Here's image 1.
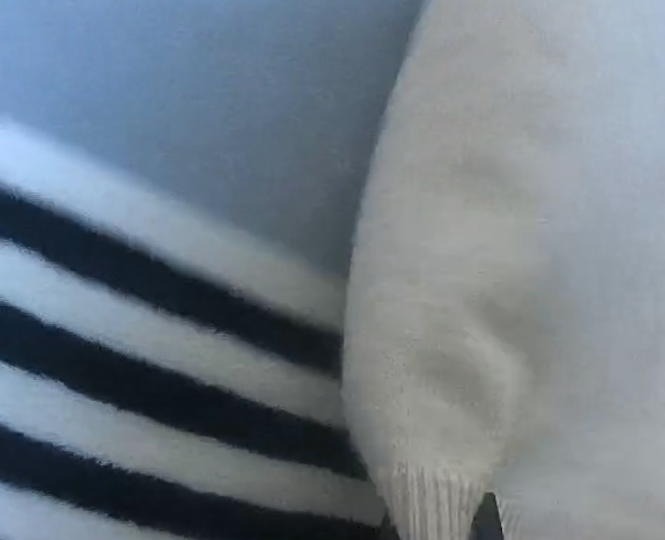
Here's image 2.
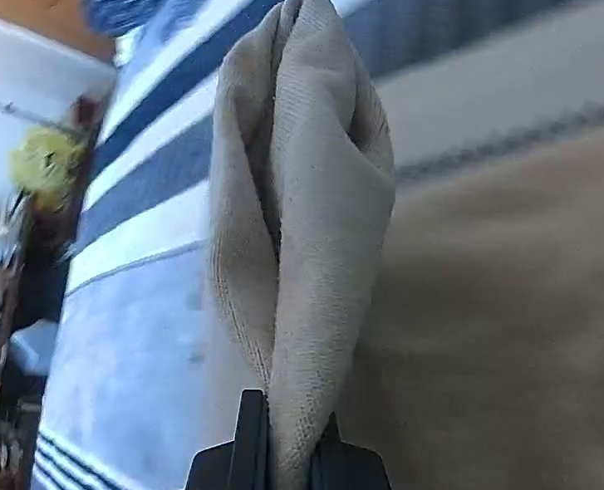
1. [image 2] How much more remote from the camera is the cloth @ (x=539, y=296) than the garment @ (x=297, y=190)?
The cloth @ (x=539, y=296) sits 6.7 cm further back.
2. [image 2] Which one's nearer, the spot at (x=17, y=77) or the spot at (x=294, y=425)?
That's the spot at (x=294, y=425).
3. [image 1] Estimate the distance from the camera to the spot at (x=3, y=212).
Roughly 9.0 cm from the viewpoint.
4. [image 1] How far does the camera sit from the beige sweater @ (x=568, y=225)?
Close to 15.9 cm.
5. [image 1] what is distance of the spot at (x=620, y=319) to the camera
It's roughly 16.7 cm from the lens.
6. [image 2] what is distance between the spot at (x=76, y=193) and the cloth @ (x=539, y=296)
I'd say 177.0 cm.
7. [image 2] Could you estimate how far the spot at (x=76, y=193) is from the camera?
Close to 170.6 cm.
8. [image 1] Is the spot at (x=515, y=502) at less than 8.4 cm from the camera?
Nope
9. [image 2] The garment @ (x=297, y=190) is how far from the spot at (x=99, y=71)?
About 274.0 cm.
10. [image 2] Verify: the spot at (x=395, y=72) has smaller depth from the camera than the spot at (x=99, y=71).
Yep
